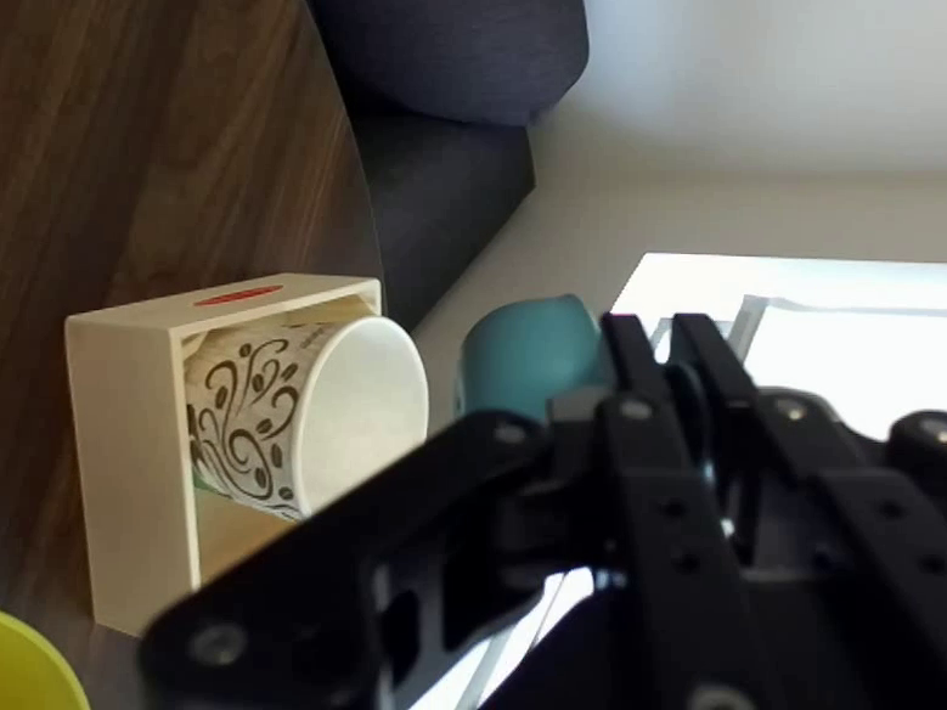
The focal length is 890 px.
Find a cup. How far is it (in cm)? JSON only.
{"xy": [305, 392], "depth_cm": 31.5}
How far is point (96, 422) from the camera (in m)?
0.362
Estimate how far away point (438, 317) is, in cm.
159.6
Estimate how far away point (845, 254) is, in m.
1.505
